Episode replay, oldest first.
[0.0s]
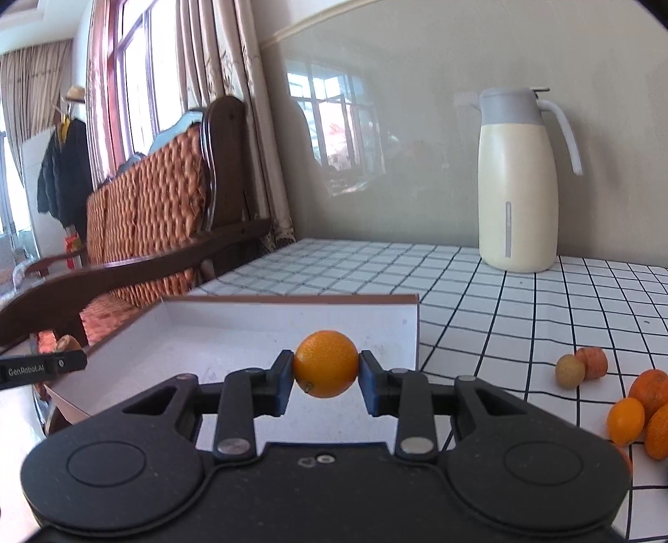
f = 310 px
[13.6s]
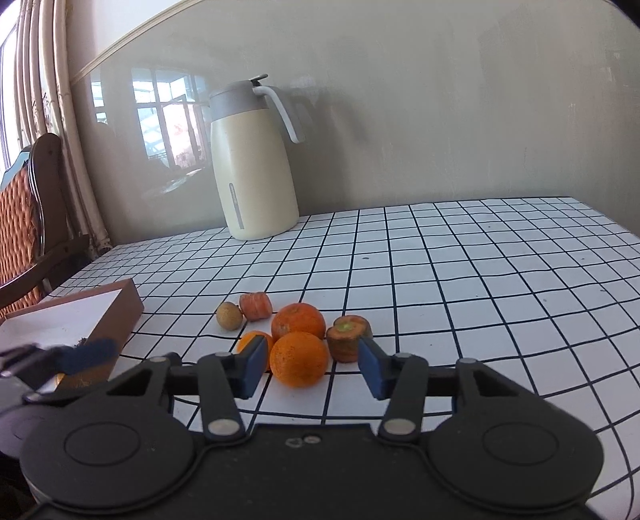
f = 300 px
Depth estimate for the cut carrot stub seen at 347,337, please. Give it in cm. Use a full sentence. The range from the camera to the cut carrot stub seen at 347,337 is 21.0 centimeters.
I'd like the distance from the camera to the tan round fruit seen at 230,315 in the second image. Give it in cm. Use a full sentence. In camera coordinates, the tan round fruit seen at 230,315 in the second image has a depth of 27.2 centimeters.
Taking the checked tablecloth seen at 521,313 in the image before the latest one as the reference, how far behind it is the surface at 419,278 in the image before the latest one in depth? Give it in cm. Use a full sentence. From the viewpoint, the surface at 419,278 in the image before the latest one is farther than the checked tablecloth seen at 521,313 in the image before the latest one by approximately 13.6 centimeters.
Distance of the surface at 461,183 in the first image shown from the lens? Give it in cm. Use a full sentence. By my estimate, the surface at 461,183 in the first image shown is 53.7 centimeters from the camera.
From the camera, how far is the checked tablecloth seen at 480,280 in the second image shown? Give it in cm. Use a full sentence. The distance from the camera to the checked tablecloth seen at 480,280 in the second image shown comes out to 27.7 centimeters.
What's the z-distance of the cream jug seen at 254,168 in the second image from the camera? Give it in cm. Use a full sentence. From the lens, the cream jug seen at 254,168 in the second image is about 45.7 centimeters away.
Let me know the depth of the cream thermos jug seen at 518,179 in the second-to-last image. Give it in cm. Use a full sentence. The camera sees the cream thermos jug seen at 518,179 in the second-to-last image at a depth of 35.6 centimeters.
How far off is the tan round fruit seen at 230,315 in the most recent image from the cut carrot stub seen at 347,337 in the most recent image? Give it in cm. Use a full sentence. Going straight from the cut carrot stub seen at 347,337 in the most recent image to the tan round fruit seen at 230,315 in the most recent image covers 12.0 centimeters.
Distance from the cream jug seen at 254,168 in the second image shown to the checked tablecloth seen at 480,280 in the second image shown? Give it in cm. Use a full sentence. The real-world distance between the checked tablecloth seen at 480,280 in the second image shown and the cream jug seen at 254,168 in the second image shown is approximately 37.0 centimeters.
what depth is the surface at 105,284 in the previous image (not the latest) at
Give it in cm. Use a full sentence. Looking through the camera, the surface at 105,284 in the previous image (not the latest) is about 44.1 centimeters away.
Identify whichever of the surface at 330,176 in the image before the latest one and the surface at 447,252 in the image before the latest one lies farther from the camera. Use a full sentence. Between the surface at 330,176 in the image before the latest one and the surface at 447,252 in the image before the latest one, the more distant from the lens is the surface at 330,176 in the image before the latest one.
